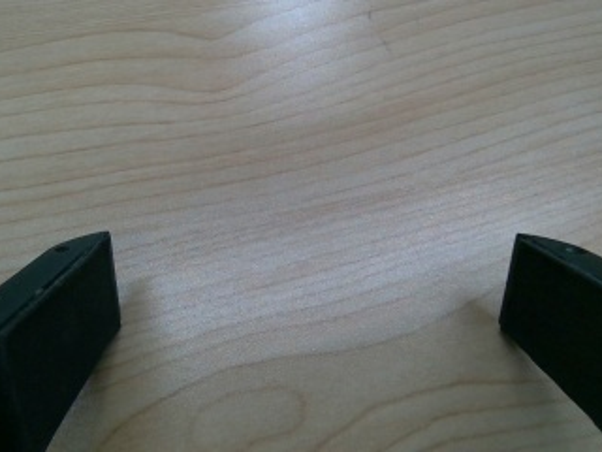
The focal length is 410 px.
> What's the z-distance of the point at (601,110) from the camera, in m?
0.14 m
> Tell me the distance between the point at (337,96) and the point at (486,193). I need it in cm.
5 cm
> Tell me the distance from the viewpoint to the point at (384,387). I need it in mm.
95 mm
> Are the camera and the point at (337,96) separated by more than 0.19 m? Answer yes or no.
no
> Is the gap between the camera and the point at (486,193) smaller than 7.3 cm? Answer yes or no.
no
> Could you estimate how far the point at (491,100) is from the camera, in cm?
14 cm
